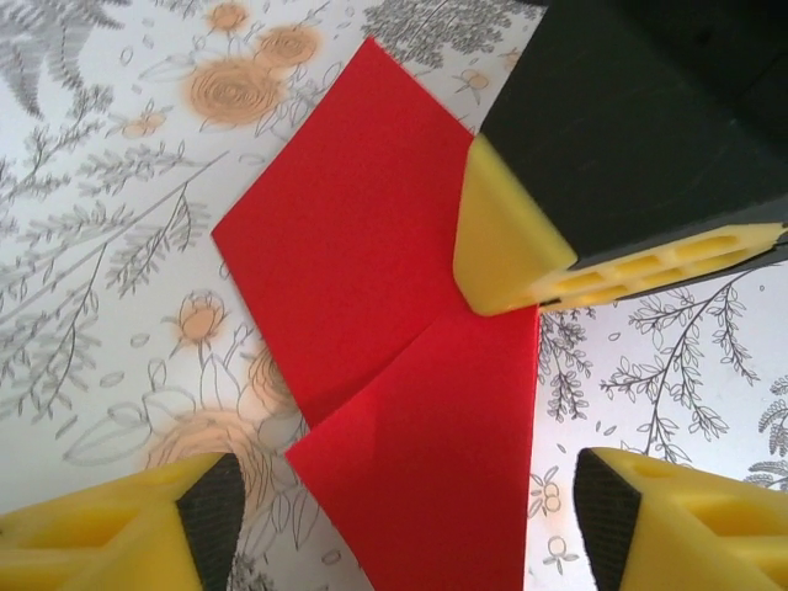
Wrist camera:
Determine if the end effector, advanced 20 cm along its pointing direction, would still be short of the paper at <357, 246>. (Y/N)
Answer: N
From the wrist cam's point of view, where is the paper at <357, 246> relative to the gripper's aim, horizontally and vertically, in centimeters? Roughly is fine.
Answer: 1 cm to the left; 2 cm up
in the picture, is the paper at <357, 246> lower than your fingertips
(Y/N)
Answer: N
